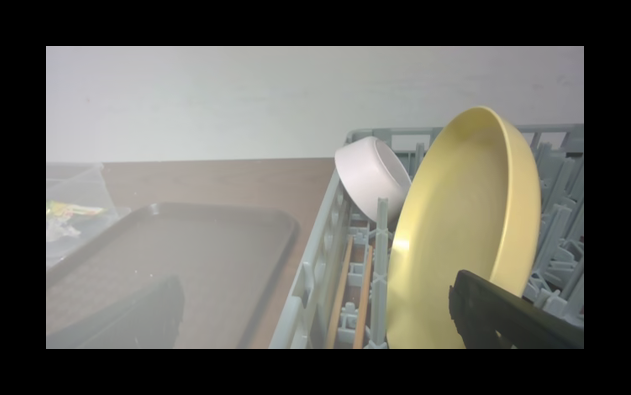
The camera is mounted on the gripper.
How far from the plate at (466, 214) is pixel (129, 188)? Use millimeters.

639

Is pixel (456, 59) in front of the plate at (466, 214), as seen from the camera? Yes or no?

No

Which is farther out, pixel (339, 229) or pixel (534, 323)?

pixel (339, 229)

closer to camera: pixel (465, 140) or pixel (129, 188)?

pixel (465, 140)

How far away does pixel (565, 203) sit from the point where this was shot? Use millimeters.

351

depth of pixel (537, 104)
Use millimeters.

497

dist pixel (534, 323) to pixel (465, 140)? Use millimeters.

185

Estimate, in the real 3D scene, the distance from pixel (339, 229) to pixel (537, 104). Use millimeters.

473

